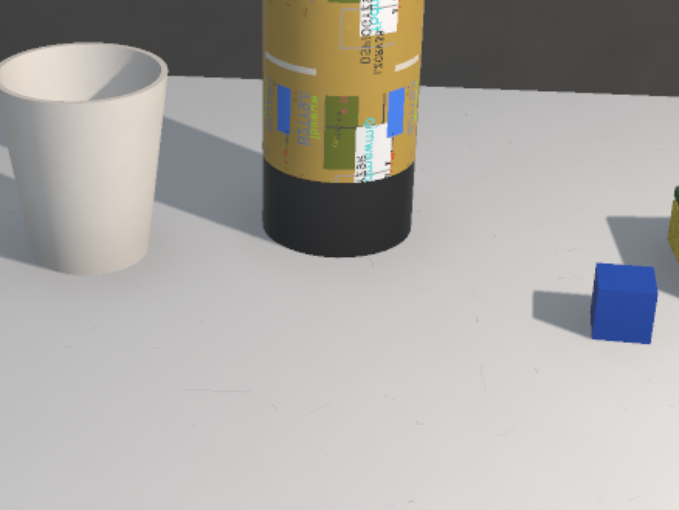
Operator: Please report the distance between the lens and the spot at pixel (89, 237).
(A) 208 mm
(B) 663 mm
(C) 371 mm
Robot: B
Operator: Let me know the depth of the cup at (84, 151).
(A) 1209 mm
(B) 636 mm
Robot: B
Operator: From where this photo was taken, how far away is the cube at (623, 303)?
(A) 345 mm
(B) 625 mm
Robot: B
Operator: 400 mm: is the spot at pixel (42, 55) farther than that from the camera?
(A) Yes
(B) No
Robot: A
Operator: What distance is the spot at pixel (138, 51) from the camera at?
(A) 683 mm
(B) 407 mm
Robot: A
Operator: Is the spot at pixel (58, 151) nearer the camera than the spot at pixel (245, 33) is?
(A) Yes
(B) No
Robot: A
